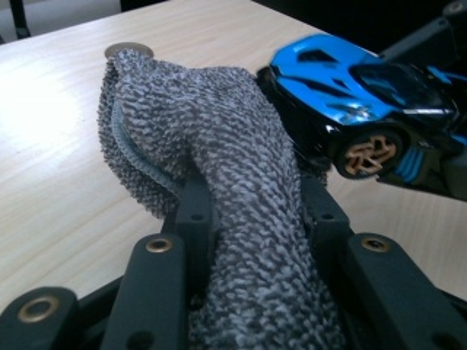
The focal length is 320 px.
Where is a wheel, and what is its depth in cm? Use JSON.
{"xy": [368, 155], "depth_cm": 10.5}
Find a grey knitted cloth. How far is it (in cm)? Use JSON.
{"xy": [187, 118], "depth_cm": 8.7}
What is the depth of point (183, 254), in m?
0.06
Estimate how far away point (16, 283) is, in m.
0.16
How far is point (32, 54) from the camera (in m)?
0.30
